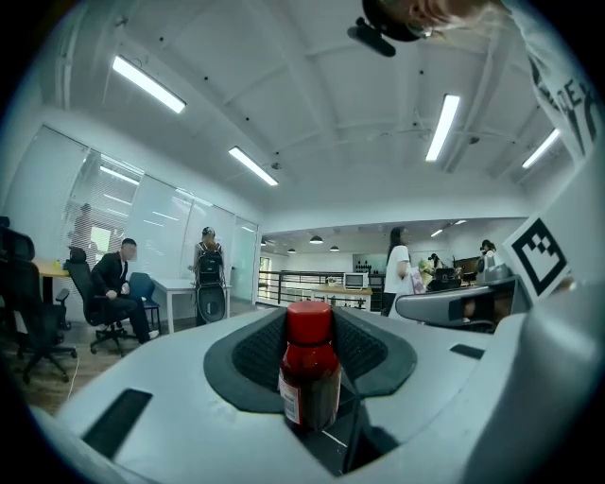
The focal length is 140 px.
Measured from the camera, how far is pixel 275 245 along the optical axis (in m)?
5.862

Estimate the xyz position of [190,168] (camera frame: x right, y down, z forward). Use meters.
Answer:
(-2.354, -1.462, 2.249)

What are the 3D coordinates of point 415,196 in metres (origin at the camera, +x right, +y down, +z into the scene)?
(2.555, -1.038, 2.783)

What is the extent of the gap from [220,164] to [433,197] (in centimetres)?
507.8

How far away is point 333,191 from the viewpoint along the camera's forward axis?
3612mm

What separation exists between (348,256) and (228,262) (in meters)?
3.854

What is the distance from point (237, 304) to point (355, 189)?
4328 millimetres

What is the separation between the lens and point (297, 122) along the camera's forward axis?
2.309 meters

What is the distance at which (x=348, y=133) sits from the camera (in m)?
2.503

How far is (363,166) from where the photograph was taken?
338.4cm

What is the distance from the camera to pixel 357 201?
10.887 ft

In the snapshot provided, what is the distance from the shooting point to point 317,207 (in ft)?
12.201

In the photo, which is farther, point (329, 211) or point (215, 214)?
point (329, 211)

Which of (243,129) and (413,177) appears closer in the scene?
(243,129)

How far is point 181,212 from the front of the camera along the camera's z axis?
86.15 inches

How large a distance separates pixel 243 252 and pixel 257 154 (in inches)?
102.88

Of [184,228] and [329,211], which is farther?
[329,211]
